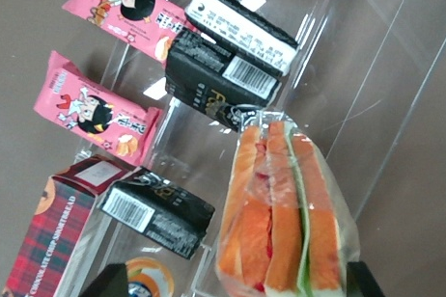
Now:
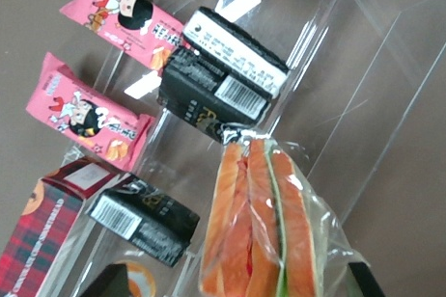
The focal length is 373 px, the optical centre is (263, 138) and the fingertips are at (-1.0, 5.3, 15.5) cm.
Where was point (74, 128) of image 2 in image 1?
[83, 125]
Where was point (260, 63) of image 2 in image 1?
[267, 39]
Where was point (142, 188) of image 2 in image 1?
[154, 180]
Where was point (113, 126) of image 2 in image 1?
[122, 121]
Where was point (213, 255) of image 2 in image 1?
[231, 236]
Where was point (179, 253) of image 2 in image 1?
[195, 244]
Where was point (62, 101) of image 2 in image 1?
[69, 99]
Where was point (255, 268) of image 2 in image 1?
[275, 251]
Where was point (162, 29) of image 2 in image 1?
[166, 18]
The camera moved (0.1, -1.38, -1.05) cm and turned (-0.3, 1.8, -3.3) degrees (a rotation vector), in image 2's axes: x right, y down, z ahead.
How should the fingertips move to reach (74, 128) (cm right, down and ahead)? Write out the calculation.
In image 1: (83, 125)
Lens distortion: small
With the camera's turn undone = (83, 125) rotated by (0.3, -1.8, 3.3) degrees = (69, 112)
Parallax in y = 112 − 128 = -16 px
Pixels from centre = 112 − 138 = -26 px
Depth = (focal length × move down − pixels from centre × move ahead) ÷ parallax = (373 × (-1.38) − (-26) × (-1.05)) ÷ (-16) = (-514.74 − 27.3) ÷ (-16) = -542.04 ÷ (-16) = 33.9 cm
Right of the camera = (x − centre x) × depth ÷ focal length = (74 − 263) × 33.9 ÷ 373 = -17.2 cm
Down from the camera = (y − centre y) × depth ÷ focal length = (128 − 138) × 33.9 ÷ 373 = -0.9 cm
From the fingertips = (right, down, depth) − fingertips = (-17.2, -0.9, 33.9) − (-1.0, 5.3, 15.5) = (-16.2, -6.2, 18.4) cm
Would the fingertips close on that exact spot? no
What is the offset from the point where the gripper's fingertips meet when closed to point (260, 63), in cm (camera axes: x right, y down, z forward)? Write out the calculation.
In image 1: (267, 39)
Lens distortion: small
With the camera's turn undone = (267, 39) rotated by (0.3, -1.8, 3.3) degrees = (261, 37)
Parallax in y = 37 − 63 = -26 px
Pixels from centre = 37 − 138 = -101 px
Depth = (focal length × move down − pixels from centre × move ahead) ÷ parallax = (373 × (-1.38) − (-101) × (-1.05)) ÷ (-26) = (-514.74 − 106.05) ÷ (-26) = -620.79 ÷ (-26) = 23.9 cm
Right of the camera = (x − centre x) × depth ÷ focal length = (260 − 263) × 23.9 ÷ 373 = -0.2 cm
Down from the camera = (y − centre y) × depth ÷ focal length = (63 − 138) × 23.9 ÷ 373 = -4.8 cm
From the fingertips = (right, down, depth) − fingertips = (-0.2, -4.8, 23.9) − (-1.0, 5.3, 15.5) = (0.8, -10.1, 8.4) cm
Would the fingertips close on that exact spot? no
